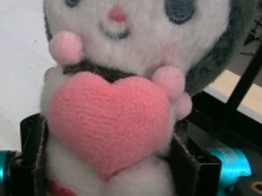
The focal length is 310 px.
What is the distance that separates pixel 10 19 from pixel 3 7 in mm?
38

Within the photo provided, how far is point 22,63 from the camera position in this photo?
1.313 ft

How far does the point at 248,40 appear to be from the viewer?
5.466ft

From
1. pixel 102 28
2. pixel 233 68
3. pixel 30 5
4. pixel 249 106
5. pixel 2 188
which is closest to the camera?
pixel 2 188

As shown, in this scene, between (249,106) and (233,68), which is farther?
(233,68)

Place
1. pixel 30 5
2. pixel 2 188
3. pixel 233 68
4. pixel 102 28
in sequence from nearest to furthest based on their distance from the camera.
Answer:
pixel 2 188
pixel 102 28
pixel 30 5
pixel 233 68

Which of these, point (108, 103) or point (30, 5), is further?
point (30, 5)

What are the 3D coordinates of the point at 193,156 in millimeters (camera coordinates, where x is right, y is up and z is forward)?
(16, -15, 84)

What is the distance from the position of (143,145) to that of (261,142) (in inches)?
11.62

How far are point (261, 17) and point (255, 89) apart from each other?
4.981ft

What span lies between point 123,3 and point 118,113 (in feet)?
0.09

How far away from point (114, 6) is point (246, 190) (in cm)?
5.5

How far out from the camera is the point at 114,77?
0.09 m

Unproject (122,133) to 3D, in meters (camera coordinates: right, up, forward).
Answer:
(-0.002, -0.009, 0.079)

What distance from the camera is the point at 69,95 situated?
0.08 m

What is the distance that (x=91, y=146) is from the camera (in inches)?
3.14

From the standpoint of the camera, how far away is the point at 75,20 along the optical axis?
0.284 feet

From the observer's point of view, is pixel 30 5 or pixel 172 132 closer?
pixel 172 132

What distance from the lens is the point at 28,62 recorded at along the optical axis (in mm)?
403

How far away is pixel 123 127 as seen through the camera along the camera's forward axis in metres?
0.08

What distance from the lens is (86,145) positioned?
0.262 ft

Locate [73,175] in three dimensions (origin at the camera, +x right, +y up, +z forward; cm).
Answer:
(-1.6, -2.1, 8.2)

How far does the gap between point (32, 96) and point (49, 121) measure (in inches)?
11.56
